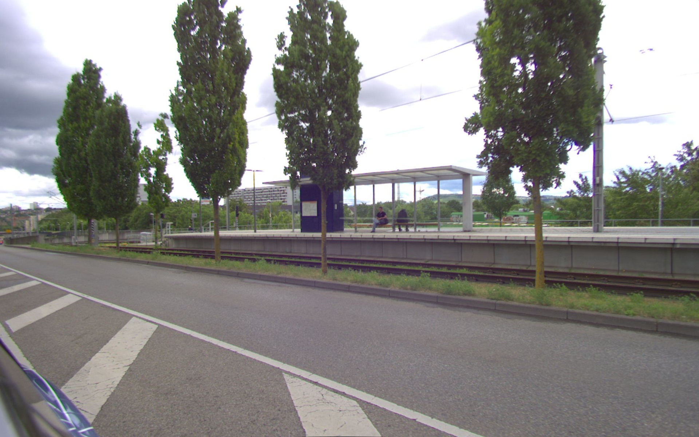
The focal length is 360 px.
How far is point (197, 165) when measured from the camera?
13.2 metres

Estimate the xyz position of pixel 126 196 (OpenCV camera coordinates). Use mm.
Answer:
(-12231, -1164, 20414)

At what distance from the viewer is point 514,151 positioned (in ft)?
22.8

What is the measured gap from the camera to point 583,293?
8216 mm

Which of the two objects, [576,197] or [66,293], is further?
[576,197]

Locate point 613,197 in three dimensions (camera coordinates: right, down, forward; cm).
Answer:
(1648, -120, 2220)

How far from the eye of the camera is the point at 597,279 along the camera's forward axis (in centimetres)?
996

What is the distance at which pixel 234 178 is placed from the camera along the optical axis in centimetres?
1364

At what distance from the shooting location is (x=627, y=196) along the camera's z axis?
2115cm

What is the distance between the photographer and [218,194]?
13359 mm

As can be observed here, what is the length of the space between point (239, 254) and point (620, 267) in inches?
716

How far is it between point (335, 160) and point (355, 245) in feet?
25.5

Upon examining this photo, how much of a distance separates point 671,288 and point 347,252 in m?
11.5

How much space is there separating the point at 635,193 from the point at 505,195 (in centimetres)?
733

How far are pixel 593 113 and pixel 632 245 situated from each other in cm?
594

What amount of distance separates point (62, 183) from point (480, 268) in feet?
82.6

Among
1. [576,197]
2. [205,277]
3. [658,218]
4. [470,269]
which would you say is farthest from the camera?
[576,197]

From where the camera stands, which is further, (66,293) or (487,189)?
(487,189)

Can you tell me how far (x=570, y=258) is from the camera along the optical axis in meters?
11.5

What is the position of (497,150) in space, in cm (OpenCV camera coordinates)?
(298, -125, 702)

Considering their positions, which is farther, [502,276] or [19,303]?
[502,276]

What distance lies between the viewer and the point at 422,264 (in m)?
14.1

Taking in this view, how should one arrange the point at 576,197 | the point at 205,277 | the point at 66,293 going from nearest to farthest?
1. the point at 66,293
2. the point at 205,277
3. the point at 576,197
